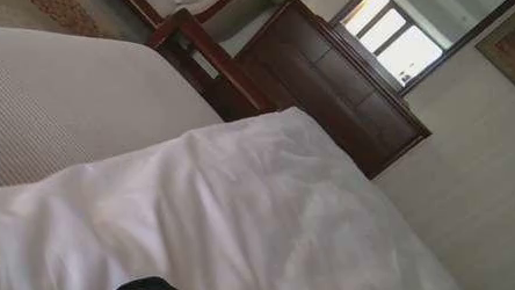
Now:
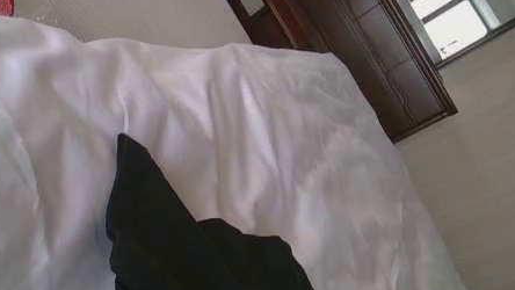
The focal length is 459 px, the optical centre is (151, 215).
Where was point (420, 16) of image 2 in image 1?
[372, 50]
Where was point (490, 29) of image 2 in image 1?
[443, 49]
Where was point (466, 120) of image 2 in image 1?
[442, 139]
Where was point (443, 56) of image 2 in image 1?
[403, 83]
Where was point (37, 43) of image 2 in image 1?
out of view
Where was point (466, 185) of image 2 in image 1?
[459, 200]
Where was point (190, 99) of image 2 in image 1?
[139, 227]
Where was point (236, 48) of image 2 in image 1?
[192, 135]
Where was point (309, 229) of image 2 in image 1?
out of view
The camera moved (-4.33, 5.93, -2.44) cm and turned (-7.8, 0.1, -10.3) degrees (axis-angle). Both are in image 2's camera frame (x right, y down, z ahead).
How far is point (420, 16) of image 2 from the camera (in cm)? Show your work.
Same point in image 1: (372, 50)
Lens distortion: small
With the camera's turn undone = (372, 50) rotated by (7.8, -0.1, 10.3) degrees = (416, 22)
Disparity in y = 22 - 16 = 6 px, too small to triangulate
Depth by eye ~ 286.8 cm
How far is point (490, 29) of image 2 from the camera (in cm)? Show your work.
Same point in image 1: (443, 49)
Lens distortion: small
With the camera's turn undone = (443, 49) rotated by (7.8, -0.1, 10.3) degrees = (489, 34)
Disparity in y = 34 - 29 = 5 px, too small to triangulate
Depth by eye ~ 273.4 cm
